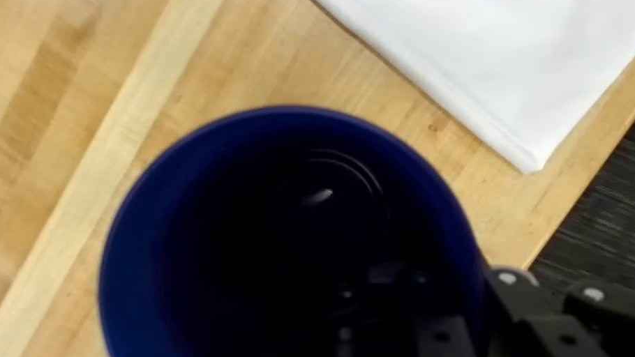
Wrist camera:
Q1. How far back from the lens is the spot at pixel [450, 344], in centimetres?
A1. Its depth is about 9.2cm.

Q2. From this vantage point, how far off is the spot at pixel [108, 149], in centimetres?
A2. Around 33.3cm.

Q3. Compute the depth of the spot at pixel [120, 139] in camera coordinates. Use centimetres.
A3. Its depth is about 33.2cm.

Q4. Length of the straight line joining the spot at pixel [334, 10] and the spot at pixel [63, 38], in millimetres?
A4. Around 165mm.

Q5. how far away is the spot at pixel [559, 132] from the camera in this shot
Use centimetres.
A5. Close to 31.5cm.

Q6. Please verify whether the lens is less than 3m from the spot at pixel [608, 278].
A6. Yes

